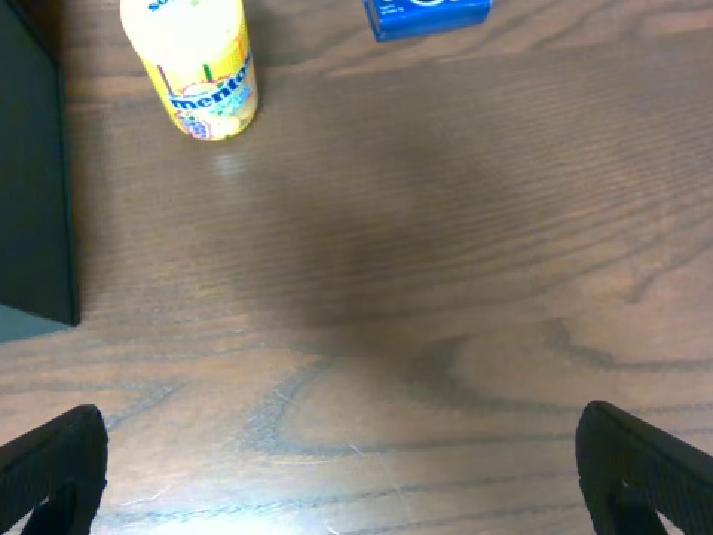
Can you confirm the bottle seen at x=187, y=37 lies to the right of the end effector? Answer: No.
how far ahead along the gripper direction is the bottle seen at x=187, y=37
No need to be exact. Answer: Looking down the gripper's axis, the fingertips are behind the bottle seen at x=187, y=37 by 0.17 meters.
